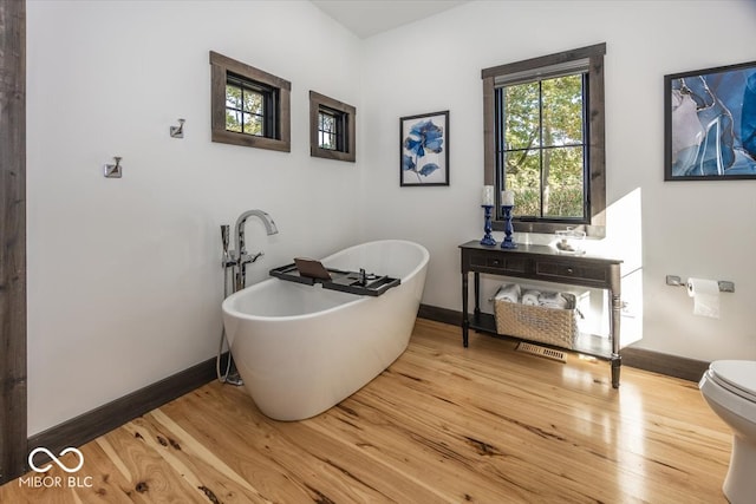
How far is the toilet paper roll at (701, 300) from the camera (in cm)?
204.9
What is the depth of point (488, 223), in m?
2.730
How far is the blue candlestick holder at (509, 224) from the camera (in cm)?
266.0
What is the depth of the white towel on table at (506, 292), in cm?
259.9
